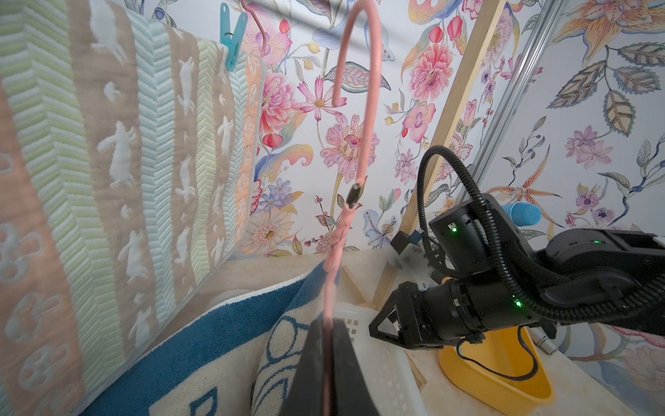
Need depth of the spot at pixel (564,40) from the camera. Report lengths in inches. Round it. approximately 24 in
Give me the range from the camera to the spot at pixel (154,279). Report lengths in inches. Round it. approximately 8 in
distance from camera to the spot at pixel (353,335) in inches? Round it. approximately 12 in
The spot at pixel (419,200) — depth in inches? Round it. approximately 10 in
Work out whether the spot at pixel (87,39) or the spot at pixel (291,219) is the more distant one. the spot at pixel (291,219)
What's the distance from my viewpoint to the spot at pixel (70,189) in inches? Round it. approximately 5 in
